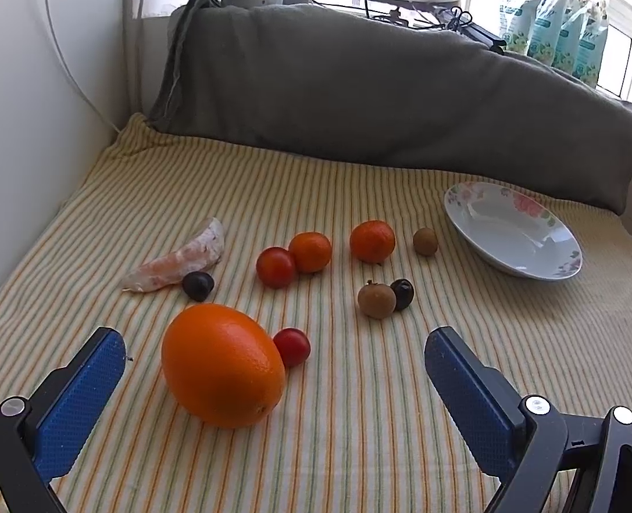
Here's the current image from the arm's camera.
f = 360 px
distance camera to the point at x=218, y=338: 16.8 centimeters.
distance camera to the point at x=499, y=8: 49.5 centimeters.
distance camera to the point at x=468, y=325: 26.8 centimeters.
